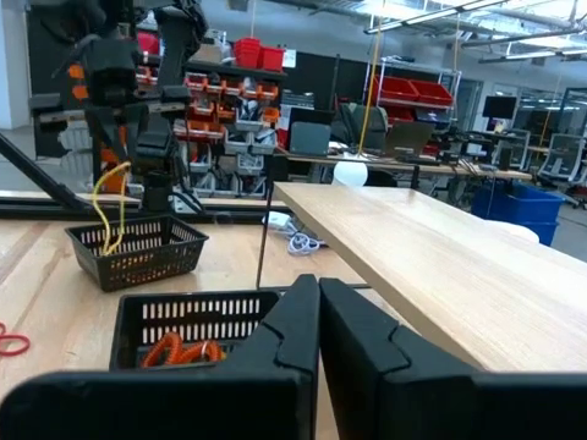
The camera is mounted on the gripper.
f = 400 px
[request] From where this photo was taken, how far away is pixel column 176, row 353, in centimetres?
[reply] approx. 33 cm
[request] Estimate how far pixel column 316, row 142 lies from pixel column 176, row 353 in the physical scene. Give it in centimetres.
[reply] approx. 205 cm
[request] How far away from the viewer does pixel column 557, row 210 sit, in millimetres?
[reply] approx. 2857 mm
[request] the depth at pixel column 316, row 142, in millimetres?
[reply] approx. 2292 mm
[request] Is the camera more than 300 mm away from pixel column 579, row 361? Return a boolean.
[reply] false
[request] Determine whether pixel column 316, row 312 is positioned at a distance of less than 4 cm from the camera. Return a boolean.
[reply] false
